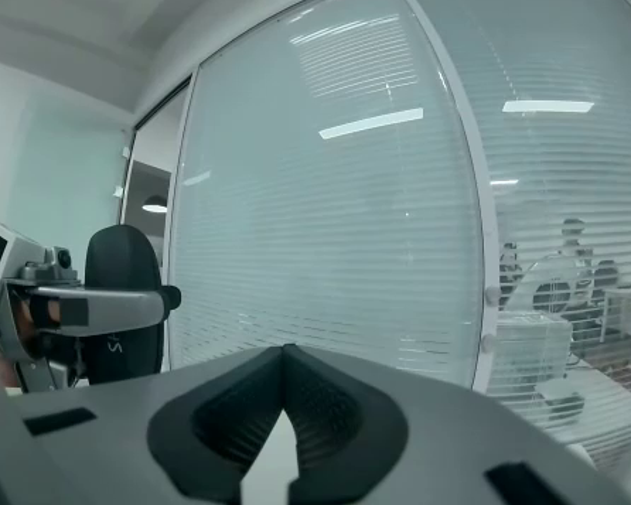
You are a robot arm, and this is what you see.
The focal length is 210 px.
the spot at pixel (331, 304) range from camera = 53.2 cm.
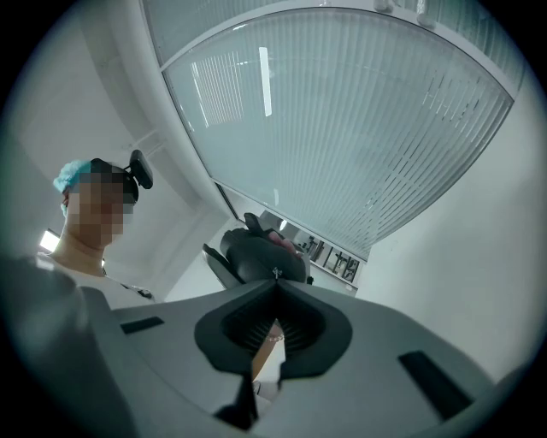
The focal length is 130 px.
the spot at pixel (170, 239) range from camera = 212.2 cm.
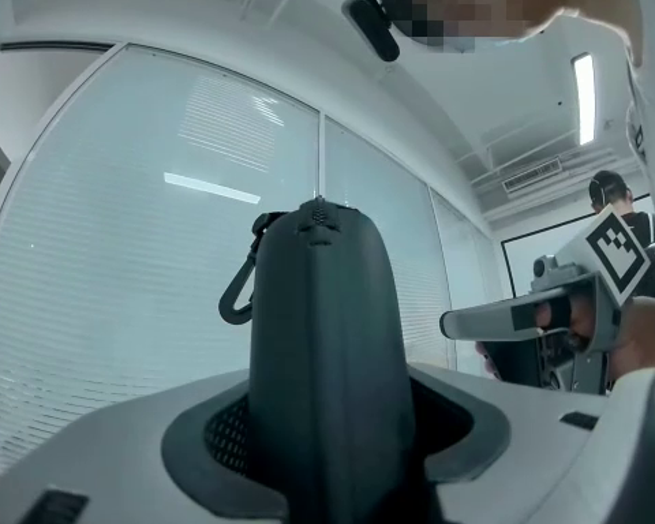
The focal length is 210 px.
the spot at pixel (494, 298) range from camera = 219.0 cm.
